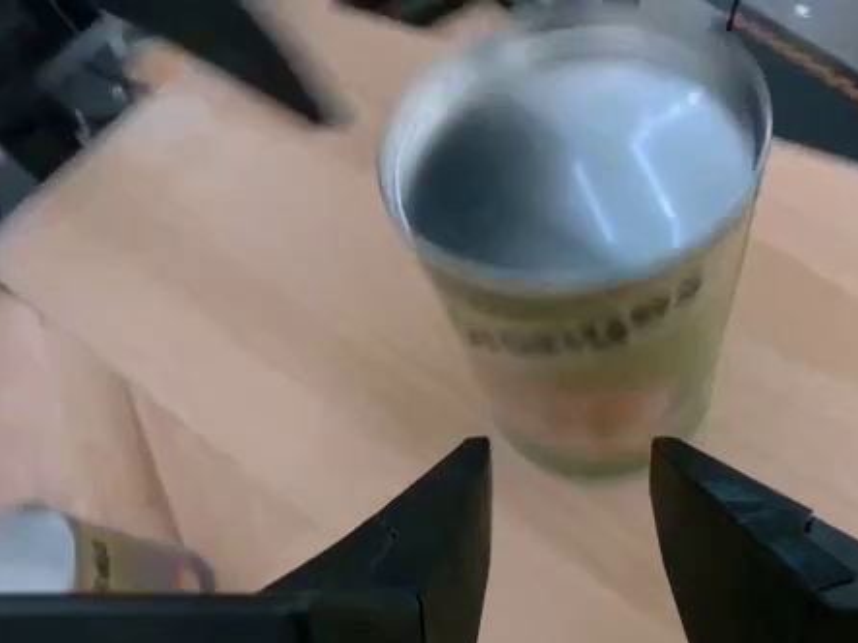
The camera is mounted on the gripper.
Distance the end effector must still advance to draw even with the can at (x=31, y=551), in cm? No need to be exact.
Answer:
11cm
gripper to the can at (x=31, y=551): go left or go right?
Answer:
Left
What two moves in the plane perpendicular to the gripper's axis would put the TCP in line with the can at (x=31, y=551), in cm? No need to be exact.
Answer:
Left: 21cm and down: 11cm
